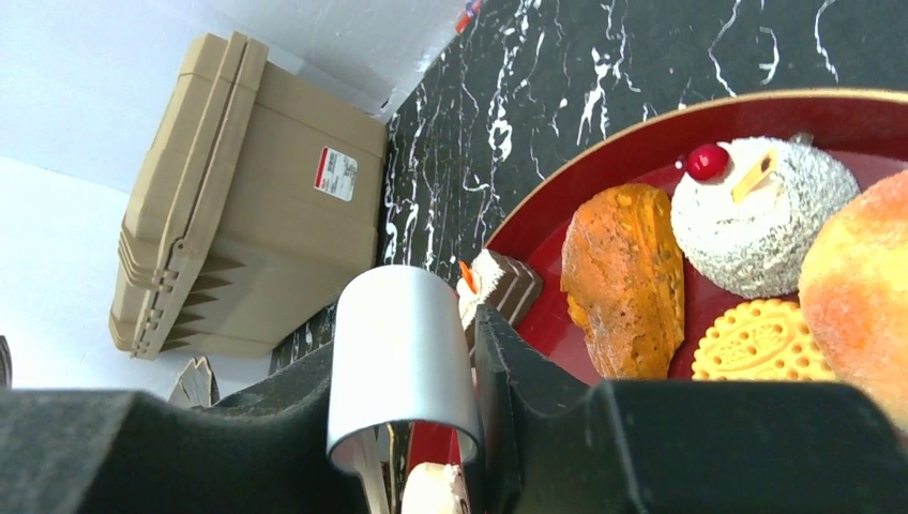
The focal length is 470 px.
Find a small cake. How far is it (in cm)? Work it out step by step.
Pixel: (765, 186)
Edges: (707, 277), (794, 142)
Apparent span = √((794 - 707)² + (277 - 142)²) = 161 px
True span ≈ 5.1 cm
Distance = focal length · true span / apparent span = 470 · 5.1 / 161 = 14.9 cm
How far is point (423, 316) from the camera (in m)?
0.101
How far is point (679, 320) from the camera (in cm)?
18.0
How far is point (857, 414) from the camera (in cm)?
3.3
